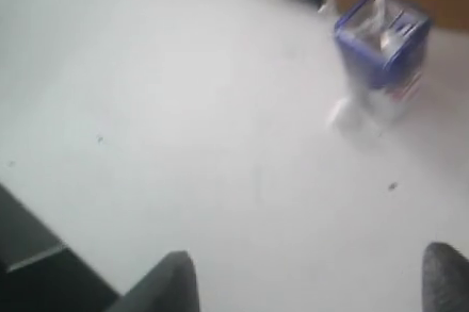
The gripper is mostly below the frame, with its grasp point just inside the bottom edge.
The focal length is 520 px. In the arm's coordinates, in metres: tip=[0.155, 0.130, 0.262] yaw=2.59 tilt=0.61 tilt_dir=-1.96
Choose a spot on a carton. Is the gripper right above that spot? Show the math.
Carton: pixel (383, 37)
Going straight down, the gripper lands at: (333, 286)
Error right in the image ≈ 0.031 m
Error up in the image ≈ 0.144 m
Image right, in the arm's axes = (cos(yaw), sin(yaw)) = (cos(2.59), sin(2.59)) = (-0.852, 0.524)
Image up, in the arm's axes = (-sin(yaw), cos(yaw)) = (-0.524, -0.852)
Move = error right × image right + error up × image up = 0.031 × (-0.852, 0.524) + 0.144 × (-0.524, -0.852) = (-0.102, -0.106) m
New position = tip + move = (0.155, 0.130) + (-0.102, -0.106) = (0.053, 0.024) m
Distance to move = √((-0.102)² + (-0.106)²) = 0.147 m
Lined up (within 0.02 m)? 0.147 ≥ 0.02, so no
